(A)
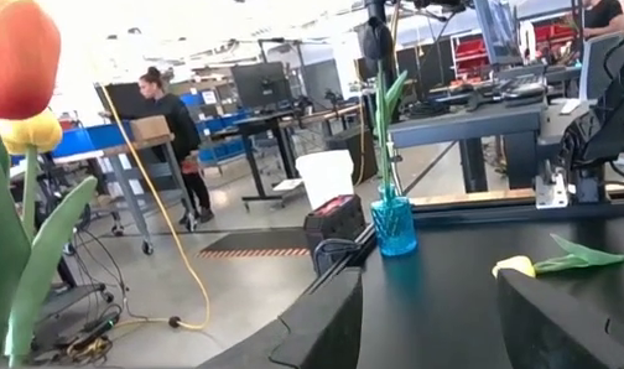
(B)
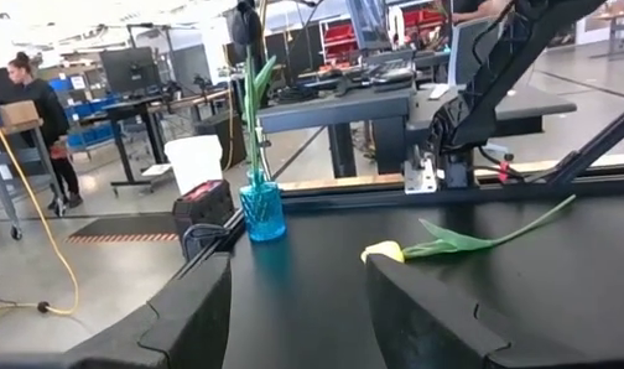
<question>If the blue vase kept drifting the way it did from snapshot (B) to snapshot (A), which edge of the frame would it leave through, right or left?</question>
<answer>right</answer>
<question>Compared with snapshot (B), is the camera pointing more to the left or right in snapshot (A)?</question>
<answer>left</answer>
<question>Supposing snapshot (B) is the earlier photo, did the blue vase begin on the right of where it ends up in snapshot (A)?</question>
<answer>no</answer>
